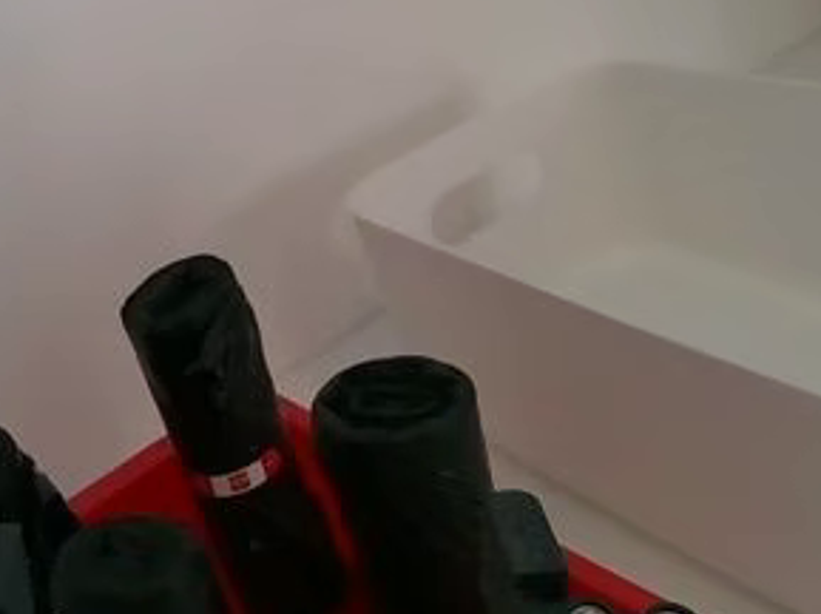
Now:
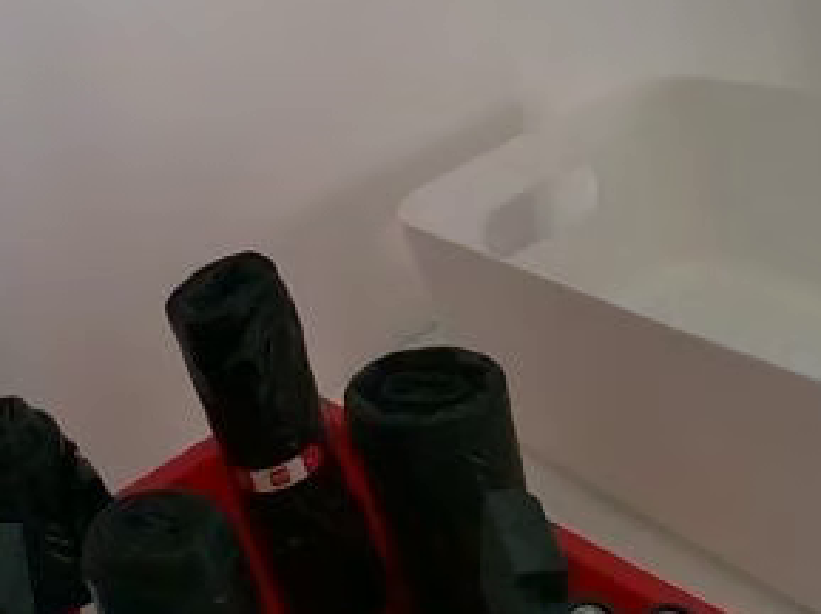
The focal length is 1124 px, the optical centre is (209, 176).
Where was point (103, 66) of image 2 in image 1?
[46, 63]
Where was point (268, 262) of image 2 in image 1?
[224, 265]
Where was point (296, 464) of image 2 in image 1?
[256, 468]
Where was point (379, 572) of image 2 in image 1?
[338, 572]
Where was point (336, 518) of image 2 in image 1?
[298, 522]
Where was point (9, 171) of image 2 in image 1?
out of view
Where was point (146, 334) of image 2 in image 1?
[92, 333]
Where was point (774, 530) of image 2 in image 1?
[725, 519]
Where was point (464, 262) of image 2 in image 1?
[415, 257]
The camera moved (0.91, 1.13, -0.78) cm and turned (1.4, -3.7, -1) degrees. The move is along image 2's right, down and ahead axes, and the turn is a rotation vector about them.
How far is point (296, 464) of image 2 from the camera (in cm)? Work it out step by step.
Match in image 1: (256, 468)
Lens distortion: small
Corrected for the turn = (256, 468) rotated by (-1.4, 3.7, 1) degrees = (324, 500)
Parallax in y = 500 - 464 = 36 px
Pixels from centre = 500 - 176 = 324 px
Depth = (focal length · move down - pixels from centre · move ahead) / parallax = (1124 · 1.13 - 324 · (-0.78)) / 36 = (1270.12 - (-252.72)) / 36 = 1522.84 / 36 = 42.3 cm
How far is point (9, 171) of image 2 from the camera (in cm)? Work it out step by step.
Match in image 1: out of view, so can't triangulate
Depth ≈ 52.3 cm
